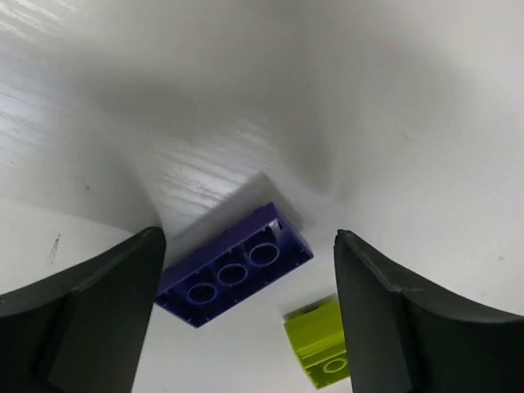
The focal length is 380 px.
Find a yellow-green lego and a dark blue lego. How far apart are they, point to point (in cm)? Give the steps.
Yellow-green lego: pixel (315, 335), depth ≈ 19.6 cm
Dark blue lego: pixel (257, 251), depth ≈ 16.2 cm
Difference in the image plane ≈ 5.7 cm
Depth difference = 19.6 - 16.2 = 3.4 cm
Total distance = √(difference in the image plane² + depth difference²) = √(5.7² + 3.4²) = 6.6 cm
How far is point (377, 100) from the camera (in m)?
0.135
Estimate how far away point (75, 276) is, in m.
0.093
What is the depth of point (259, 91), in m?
0.123
